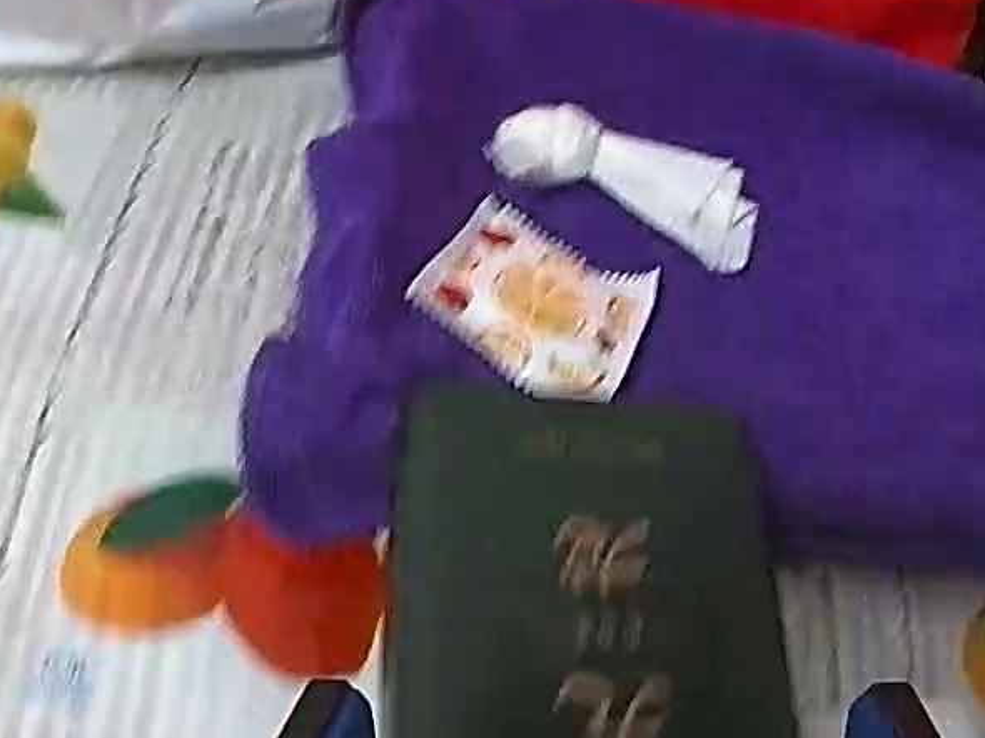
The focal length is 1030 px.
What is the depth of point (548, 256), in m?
0.31
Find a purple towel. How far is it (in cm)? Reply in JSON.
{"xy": [795, 319], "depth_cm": 33.3}
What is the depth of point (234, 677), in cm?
22.8
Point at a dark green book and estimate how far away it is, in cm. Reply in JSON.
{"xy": [595, 687], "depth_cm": 18.4}
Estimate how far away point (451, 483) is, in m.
0.20
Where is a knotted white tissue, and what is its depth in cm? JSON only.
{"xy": [628, 169], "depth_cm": 33.9}
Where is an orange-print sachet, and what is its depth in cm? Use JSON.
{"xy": [536, 303], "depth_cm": 29.6}
